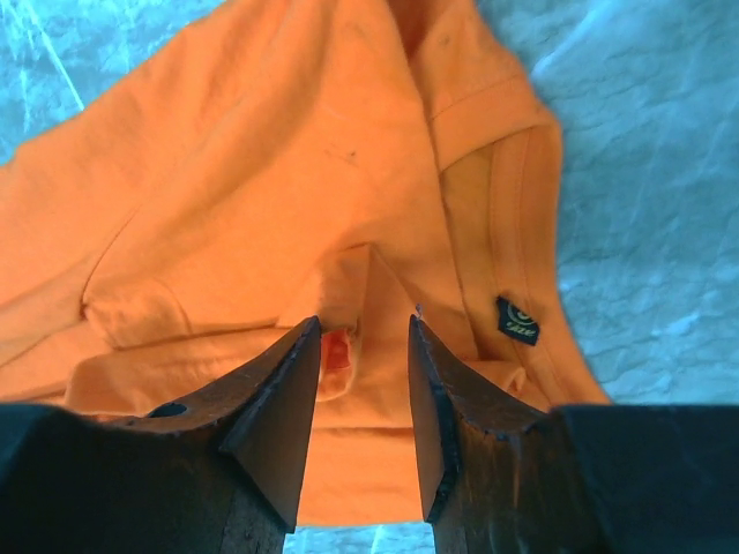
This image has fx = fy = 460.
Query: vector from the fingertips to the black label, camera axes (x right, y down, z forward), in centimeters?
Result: (5.7, 0.0, 2.4)
